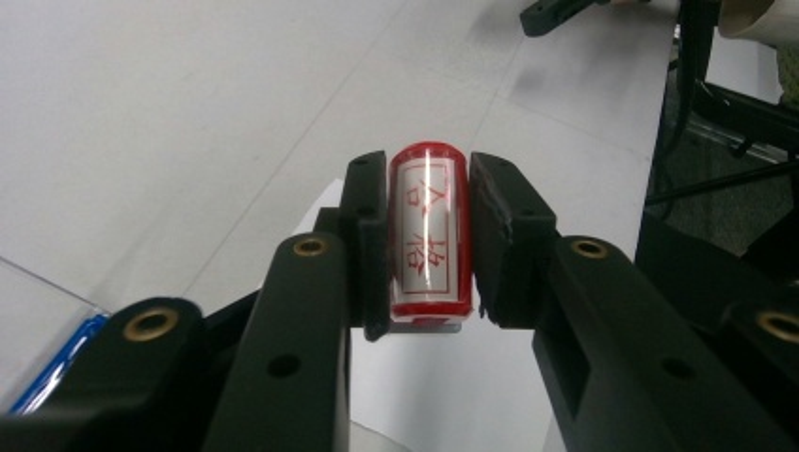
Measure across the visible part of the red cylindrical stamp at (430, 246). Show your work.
Physical size ≈ 4.8 cm
Endpoints: (430, 142), (430, 324)
Size in the image = 324 - 142 = 182 px
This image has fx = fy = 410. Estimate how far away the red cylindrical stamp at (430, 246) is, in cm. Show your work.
Distance = focal length × physical size / size in the image = 410 × 4.8 / 182 = 10.8 cm
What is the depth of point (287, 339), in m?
0.06
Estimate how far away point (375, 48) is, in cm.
28.3
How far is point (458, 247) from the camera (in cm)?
10.4
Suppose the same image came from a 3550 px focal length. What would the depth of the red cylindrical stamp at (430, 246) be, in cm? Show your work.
Distance = focal length × physical size / size in the image = 3550 × 4.8 / 182 = 93.6 cm
